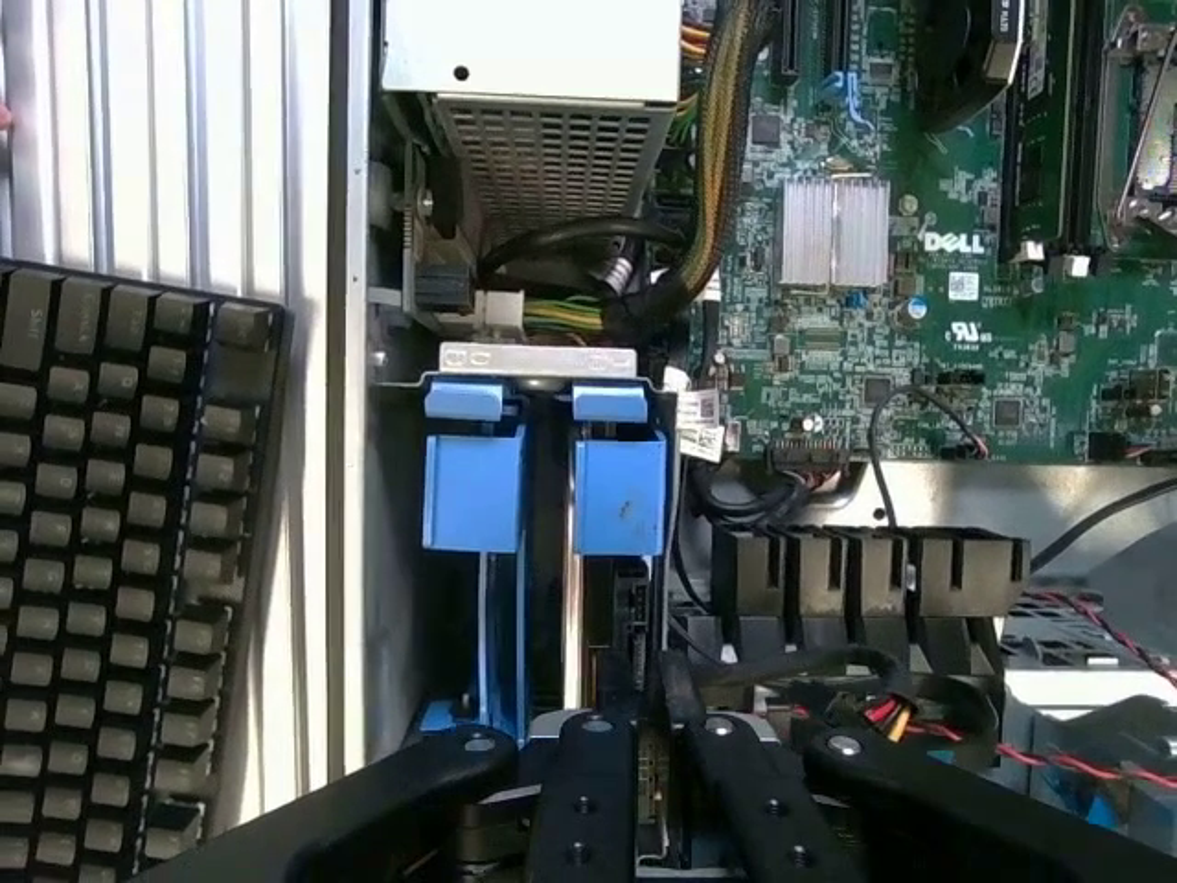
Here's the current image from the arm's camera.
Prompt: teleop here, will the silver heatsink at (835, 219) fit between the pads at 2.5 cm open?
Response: no

